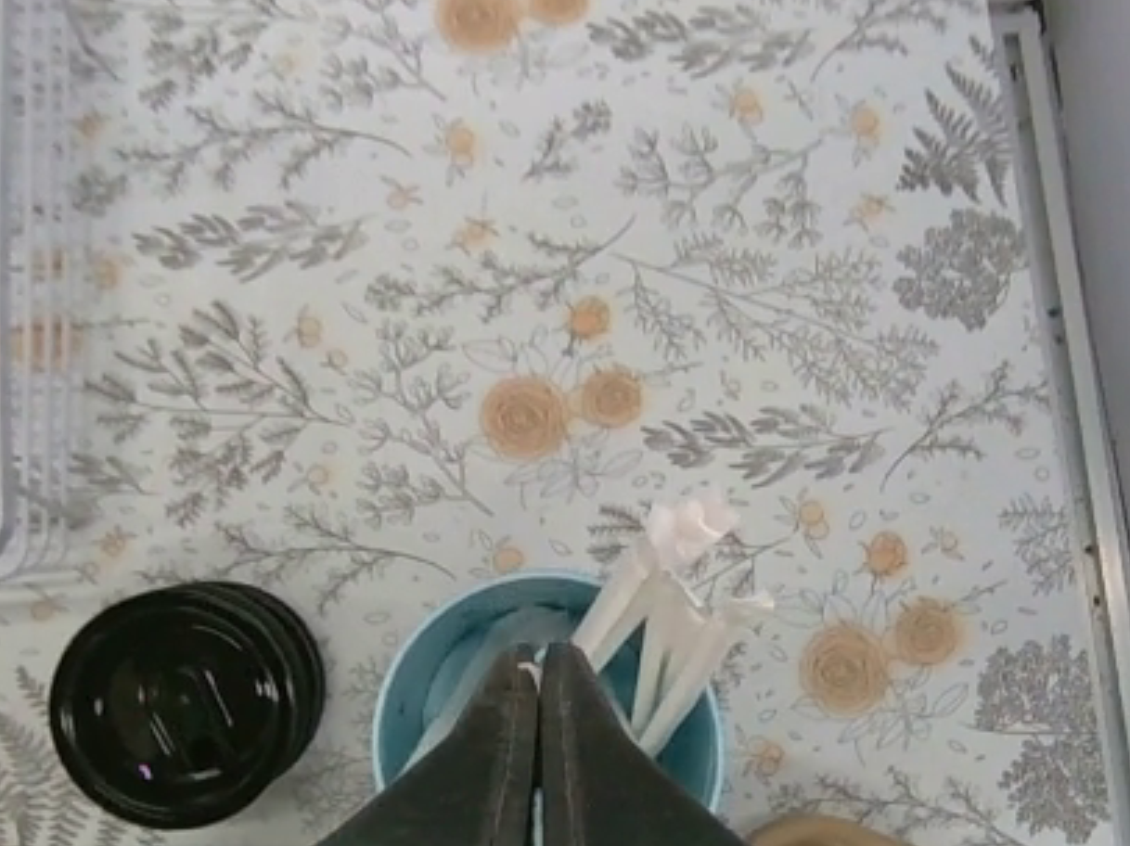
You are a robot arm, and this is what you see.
Input: Would the round black cup seen at (190, 691) make it through a 25 cm-wide passage? True or false?
Output: True.
Input: What's the z-distance of the round black cup seen at (190, 691) from the camera? Tell me briefly.
Output: The depth is 41.7 cm.
